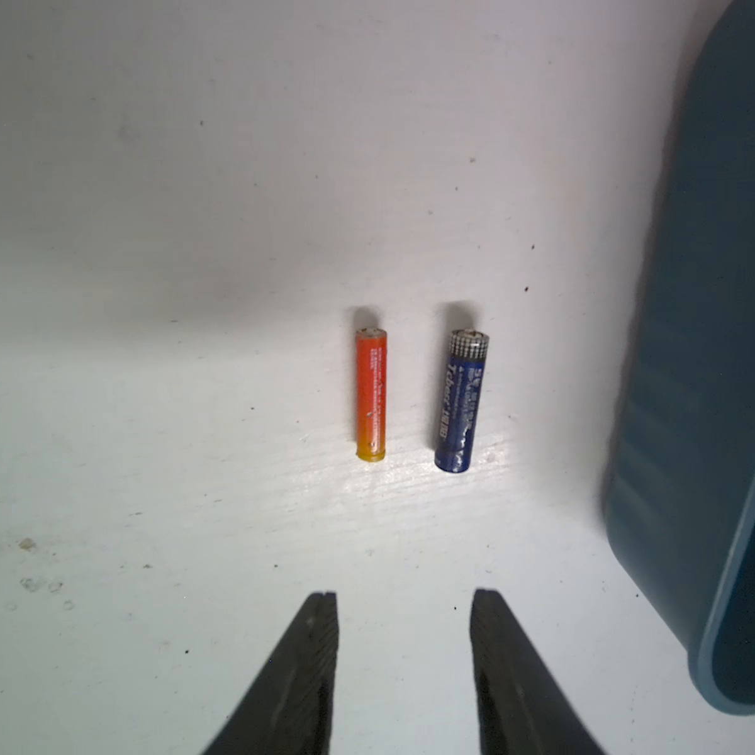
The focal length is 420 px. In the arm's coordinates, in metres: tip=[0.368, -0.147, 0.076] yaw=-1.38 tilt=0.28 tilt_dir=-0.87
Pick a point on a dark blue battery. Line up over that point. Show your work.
Dark blue battery: pixel (461, 401)
Where the gripper would land: (365, 459)
Error right in the picture ≈ 0.032 m
Error up in the picture ≈ 0.023 m
Picture right, in the arm's axes = (cos(yaw), sin(yaw)) = (cos(-1.38), sin(-1.38)) = (0.190, -0.982)
Picture up, in the arm's axes = (-sin(yaw), cos(yaw)) = (0.982, 0.190)
Move = error right × picture right + error up × picture up = 0.032 × (0.190, -0.982) + 0.023 × (0.982, 0.190) = (0.029, -0.027) m
New position = tip + move = (0.368, -0.147) + (0.029, -0.027) = (0.397, -0.174) m
Distance to move = √(0.029² + (-0.027)²) = 0.040 m
Lined up before moving (within 0.02 m)? 0.040 ≥ 0.02, so no
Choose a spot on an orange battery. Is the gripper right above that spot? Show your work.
Orange battery: pixel (370, 395)
Where the gripper would land: (365, 459)
Error right in the picture ≈ 0.001 m
Error up in the picture ≈ 0.027 m
Picture right, in the arm's axes = (cos(yaw), sin(yaw)) = (cos(-1.38), sin(-1.38)) = (0.190, -0.982)
Picture up, in the arm's axes = (-sin(yaw), cos(yaw)) = (0.982, 0.190)
Move = error right × picture right + error up × picture up = 0.001 × (0.190, -0.982) + 0.027 × (0.982, 0.190) = (0.027, 0.004) m
New position = tip + move = (0.368, -0.147) + (0.027, 0.004) = (0.395, -0.143) m
Distance to move = √(0.027² + 0.004²) = 0.027 m
Lined up (within 0.02 m)? 0.027 ≥ 0.02, so no
